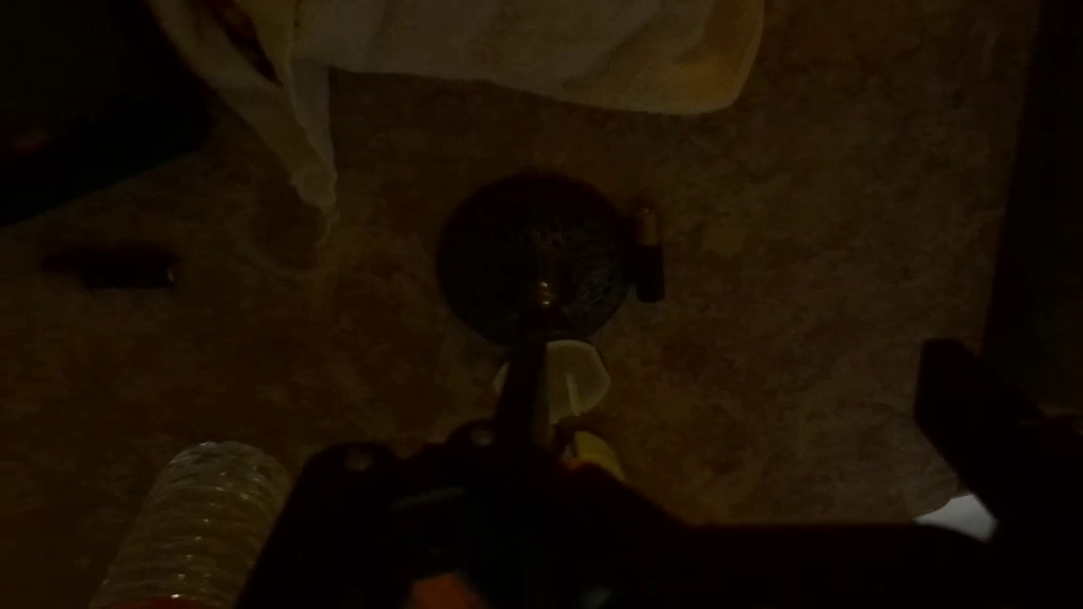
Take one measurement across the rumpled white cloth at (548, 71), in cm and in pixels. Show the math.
Physical span ≈ 20.9 cm
Endpoints: (193, 71), (748, 71)
Span in the image = 748 - 193 = 555 px
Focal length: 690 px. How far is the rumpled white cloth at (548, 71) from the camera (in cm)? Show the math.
Distance = focal length × physical span / span in the image = 690 × 20.9 / 555 = 26.0 cm
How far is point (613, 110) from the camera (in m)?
0.303
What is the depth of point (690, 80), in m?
0.290
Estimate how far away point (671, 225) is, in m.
0.337
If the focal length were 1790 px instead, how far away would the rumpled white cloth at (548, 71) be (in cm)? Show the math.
Distance = focal length × physical span / span in the image = 1790 × 20.9 / 555 = 67.4 cm
